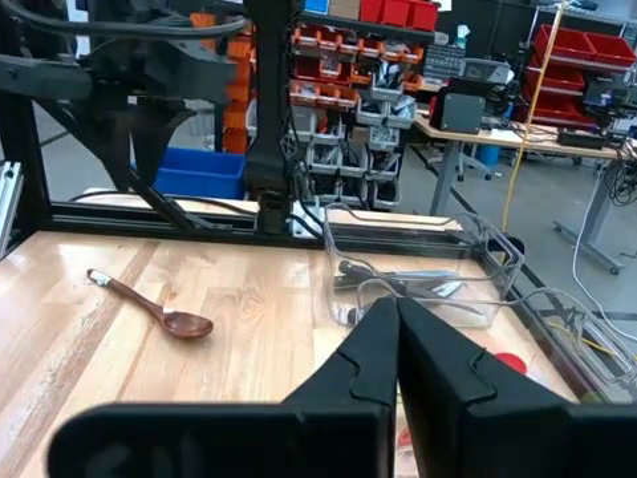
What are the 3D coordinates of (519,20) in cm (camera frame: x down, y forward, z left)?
(-232.7, 436.8, -214.2)

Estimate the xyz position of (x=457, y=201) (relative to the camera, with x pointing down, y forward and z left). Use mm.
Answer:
(-321, 3538, -1177)

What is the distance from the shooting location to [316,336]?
1.722 feet

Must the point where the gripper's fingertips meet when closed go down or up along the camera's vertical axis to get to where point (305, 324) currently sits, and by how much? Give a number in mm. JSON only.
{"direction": "down", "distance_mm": 89}

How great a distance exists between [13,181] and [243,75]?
2.04 metres

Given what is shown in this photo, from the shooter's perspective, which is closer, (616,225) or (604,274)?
(604,274)

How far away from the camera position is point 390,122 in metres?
2.18

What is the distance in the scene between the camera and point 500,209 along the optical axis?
3477 millimetres

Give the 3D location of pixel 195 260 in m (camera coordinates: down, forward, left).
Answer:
(0.033, 0.655, 0.182)

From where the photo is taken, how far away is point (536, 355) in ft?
1.73

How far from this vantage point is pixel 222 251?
0.69 meters

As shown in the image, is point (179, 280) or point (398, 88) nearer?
point (179, 280)

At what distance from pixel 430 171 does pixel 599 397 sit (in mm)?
3776

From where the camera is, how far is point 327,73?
217.1 cm

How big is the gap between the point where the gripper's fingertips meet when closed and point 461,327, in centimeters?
49.9

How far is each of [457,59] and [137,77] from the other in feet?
12.40

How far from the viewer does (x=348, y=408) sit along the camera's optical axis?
3.5 centimetres

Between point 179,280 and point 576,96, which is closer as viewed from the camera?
point 179,280

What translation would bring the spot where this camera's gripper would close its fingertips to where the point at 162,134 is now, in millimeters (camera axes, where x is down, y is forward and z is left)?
(-112, 285, 158)

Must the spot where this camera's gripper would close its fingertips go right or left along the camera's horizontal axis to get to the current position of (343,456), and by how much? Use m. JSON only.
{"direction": "left", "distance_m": 0.017}

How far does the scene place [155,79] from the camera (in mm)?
353

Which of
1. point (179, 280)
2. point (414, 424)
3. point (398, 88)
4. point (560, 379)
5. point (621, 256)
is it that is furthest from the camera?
point (621, 256)

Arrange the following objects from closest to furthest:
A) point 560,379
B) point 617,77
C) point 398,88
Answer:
1. point 560,379
2. point 398,88
3. point 617,77

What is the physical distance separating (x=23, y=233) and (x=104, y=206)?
0.12 m

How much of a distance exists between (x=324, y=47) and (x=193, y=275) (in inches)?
70.31

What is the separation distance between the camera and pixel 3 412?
1.294ft

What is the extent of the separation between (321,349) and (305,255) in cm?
22.4
